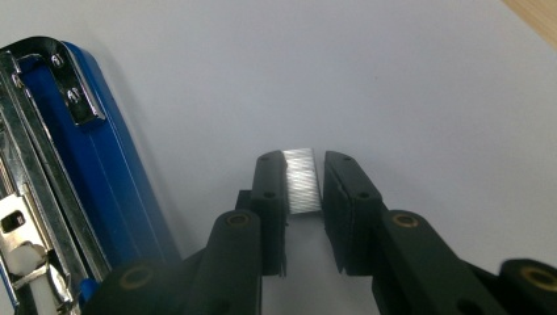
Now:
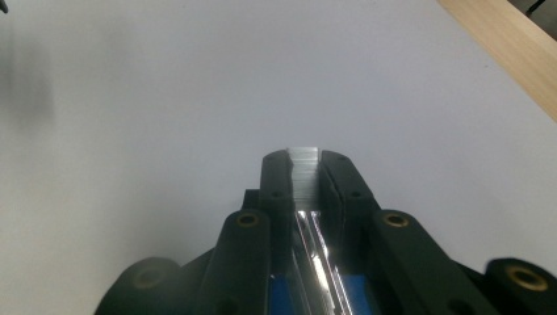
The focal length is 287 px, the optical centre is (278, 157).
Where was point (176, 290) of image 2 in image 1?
on the gripper
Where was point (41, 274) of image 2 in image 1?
out of view
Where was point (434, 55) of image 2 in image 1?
out of view
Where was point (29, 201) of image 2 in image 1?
out of view
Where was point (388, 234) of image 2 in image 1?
on the gripper
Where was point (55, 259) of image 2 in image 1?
out of view
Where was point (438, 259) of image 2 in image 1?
on the gripper
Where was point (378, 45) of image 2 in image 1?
out of view
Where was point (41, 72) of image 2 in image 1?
out of view
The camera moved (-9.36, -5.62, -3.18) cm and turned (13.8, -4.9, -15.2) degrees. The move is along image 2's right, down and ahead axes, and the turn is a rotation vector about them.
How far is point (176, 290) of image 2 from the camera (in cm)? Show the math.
Same point in image 1: it moves with the camera, so can't triangulate
Estimated depth ≈ 5.4 cm
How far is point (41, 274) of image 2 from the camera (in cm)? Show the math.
Same point in image 1: out of view, so can't triangulate
Estimated depth ≈ 15.5 cm
